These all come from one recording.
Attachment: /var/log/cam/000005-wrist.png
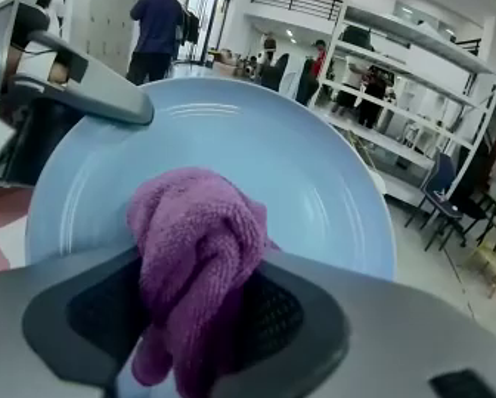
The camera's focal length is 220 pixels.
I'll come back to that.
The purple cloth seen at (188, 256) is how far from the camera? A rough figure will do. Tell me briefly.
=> The camera is 3in from the purple cloth seen at (188, 256).
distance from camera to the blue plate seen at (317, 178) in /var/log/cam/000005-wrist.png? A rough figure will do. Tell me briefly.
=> 8in, roughly.
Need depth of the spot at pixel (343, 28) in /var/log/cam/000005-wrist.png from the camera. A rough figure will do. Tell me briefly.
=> I'd estimate 75in.
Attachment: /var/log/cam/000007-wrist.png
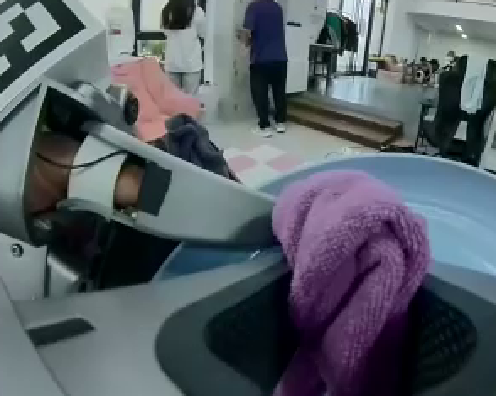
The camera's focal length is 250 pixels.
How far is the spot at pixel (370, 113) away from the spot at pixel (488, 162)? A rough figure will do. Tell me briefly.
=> Straight line: 64in.
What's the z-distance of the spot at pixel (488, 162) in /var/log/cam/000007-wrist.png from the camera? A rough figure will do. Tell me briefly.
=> It's 67in away.
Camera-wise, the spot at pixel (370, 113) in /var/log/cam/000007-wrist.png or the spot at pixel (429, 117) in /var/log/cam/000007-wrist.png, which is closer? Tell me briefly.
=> The spot at pixel (429, 117) in /var/log/cam/000007-wrist.png is closest.
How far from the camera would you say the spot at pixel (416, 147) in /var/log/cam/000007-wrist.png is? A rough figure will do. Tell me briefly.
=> Depth: 84in.
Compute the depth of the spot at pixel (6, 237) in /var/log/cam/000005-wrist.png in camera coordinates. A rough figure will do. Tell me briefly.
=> Depth: 7in.
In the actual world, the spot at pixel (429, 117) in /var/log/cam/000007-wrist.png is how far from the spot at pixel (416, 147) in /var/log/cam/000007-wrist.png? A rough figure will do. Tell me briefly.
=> My estimate is 18in.
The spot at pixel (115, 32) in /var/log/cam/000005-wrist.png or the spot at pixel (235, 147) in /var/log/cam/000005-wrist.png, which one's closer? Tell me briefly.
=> It's the spot at pixel (235, 147) in /var/log/cam/000005-wrist.png.
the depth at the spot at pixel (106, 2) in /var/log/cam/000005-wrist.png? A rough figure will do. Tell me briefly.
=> 68in.
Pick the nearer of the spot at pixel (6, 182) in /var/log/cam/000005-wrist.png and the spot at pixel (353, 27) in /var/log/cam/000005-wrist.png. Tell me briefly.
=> The spot at pixel (6, 182) in /var/log/cam/000005-wrist.png is in front.
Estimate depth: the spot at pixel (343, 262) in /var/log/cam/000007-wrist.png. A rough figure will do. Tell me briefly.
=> That's 3in.
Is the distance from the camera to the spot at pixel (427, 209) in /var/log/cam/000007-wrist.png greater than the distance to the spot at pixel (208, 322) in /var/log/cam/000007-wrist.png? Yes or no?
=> Yes
